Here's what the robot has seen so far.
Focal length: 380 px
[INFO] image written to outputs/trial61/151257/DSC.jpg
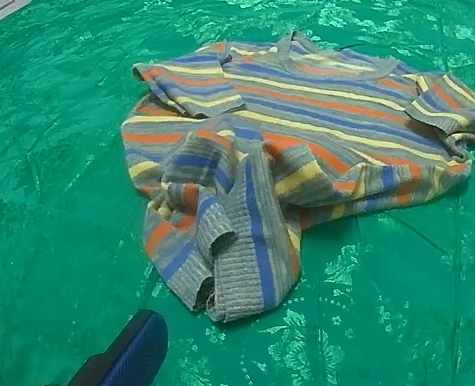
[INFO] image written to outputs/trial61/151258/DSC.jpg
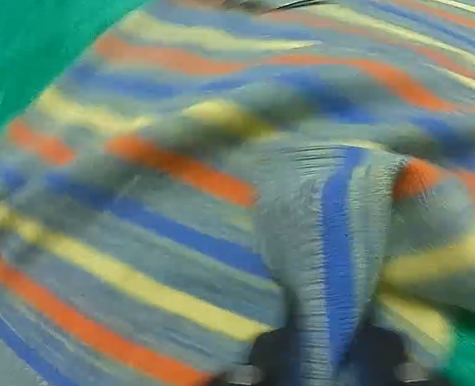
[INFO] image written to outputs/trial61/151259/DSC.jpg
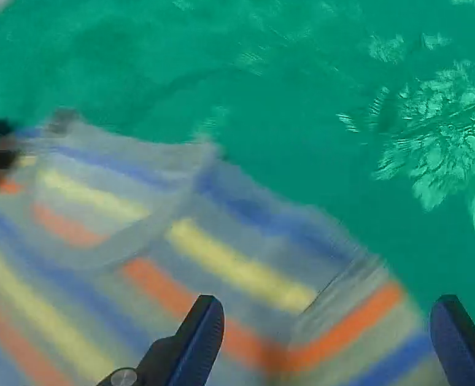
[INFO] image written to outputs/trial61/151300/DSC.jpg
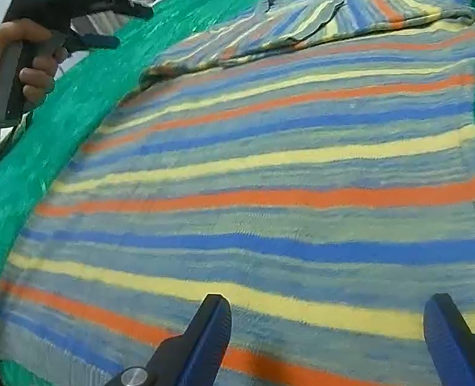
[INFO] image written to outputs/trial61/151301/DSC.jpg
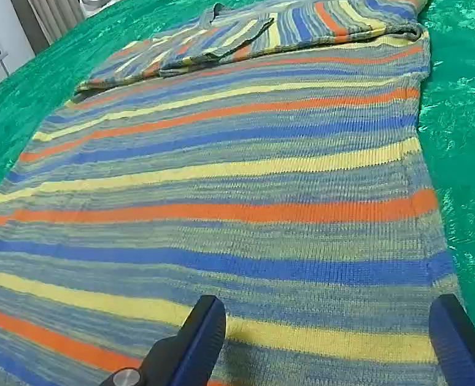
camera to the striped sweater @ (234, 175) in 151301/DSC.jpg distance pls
The striped sweater @ (234, 175) in 151301/DSC.jpg sits about 189 mm away.
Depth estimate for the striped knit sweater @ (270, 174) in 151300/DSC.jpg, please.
It's roughly 197 mm from the lens.
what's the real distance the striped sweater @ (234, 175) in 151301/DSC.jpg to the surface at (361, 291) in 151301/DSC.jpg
My estimate is 92 mm.
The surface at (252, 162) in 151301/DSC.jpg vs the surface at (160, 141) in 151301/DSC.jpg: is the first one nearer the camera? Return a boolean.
true
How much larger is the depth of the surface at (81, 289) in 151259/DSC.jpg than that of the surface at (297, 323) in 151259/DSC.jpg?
Approximately 46 mm.
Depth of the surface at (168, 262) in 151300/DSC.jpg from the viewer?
I'd estimate 191 mm.
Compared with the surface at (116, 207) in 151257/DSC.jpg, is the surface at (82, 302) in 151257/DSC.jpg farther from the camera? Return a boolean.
false
